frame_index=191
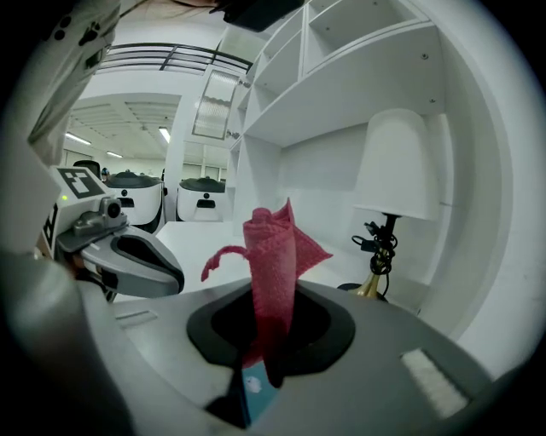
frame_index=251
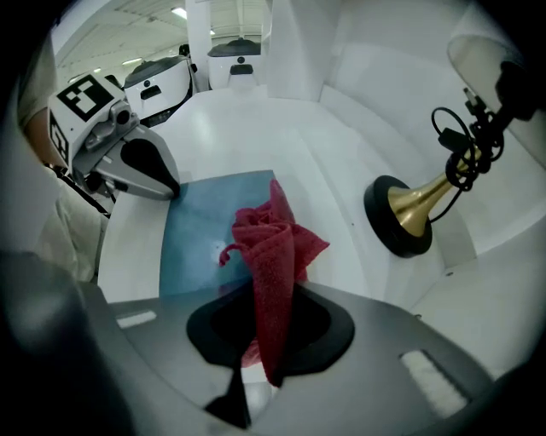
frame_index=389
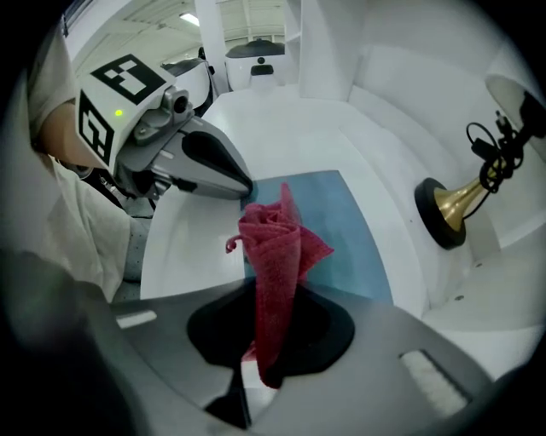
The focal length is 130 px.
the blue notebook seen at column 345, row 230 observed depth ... 5.4in.
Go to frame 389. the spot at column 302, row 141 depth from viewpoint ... 8.9in.
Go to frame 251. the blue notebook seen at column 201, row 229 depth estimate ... 5.2in.
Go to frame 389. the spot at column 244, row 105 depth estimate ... 14.7in.
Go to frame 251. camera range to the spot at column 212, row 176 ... 6.8in.
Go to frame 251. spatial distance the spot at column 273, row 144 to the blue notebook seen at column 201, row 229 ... 7.5in.
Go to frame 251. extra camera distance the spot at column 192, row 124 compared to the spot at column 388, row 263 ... 5.6in.
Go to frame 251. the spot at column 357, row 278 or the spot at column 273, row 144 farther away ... The spot at column 273, row 144.
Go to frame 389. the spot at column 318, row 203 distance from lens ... 6.1in.
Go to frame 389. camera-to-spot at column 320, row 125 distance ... 10.3in.
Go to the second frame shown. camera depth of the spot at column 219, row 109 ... 12.6in.
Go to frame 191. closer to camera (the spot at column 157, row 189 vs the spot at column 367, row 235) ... The spot at column 367, row 235.
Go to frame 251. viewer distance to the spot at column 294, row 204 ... 6.3in.
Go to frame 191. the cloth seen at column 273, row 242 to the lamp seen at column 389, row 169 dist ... 7.2in.
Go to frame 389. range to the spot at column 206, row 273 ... 4.8in.
